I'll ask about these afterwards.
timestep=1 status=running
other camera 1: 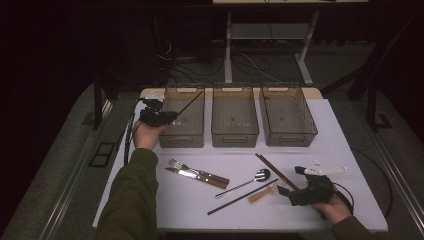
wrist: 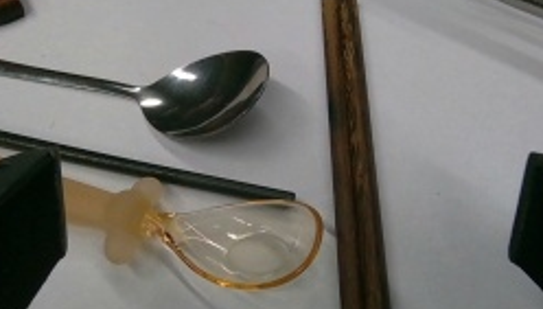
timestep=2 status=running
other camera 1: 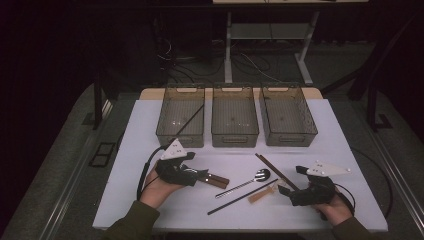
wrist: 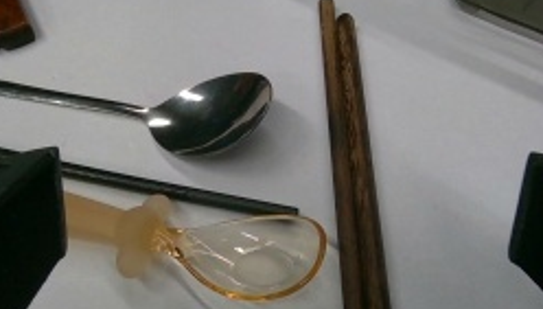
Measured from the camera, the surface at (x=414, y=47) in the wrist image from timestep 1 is 177 mm away.
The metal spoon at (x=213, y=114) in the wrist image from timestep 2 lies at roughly 155 mm from the camera.
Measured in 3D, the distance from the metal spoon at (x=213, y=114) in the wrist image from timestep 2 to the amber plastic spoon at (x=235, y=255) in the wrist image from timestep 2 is 45 mm.
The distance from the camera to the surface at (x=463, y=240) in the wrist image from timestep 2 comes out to 143 mm.
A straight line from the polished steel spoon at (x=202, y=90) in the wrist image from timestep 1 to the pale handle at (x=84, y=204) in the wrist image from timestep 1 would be 49 mm long.
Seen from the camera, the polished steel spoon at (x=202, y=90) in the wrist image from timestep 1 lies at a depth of 149 mm.
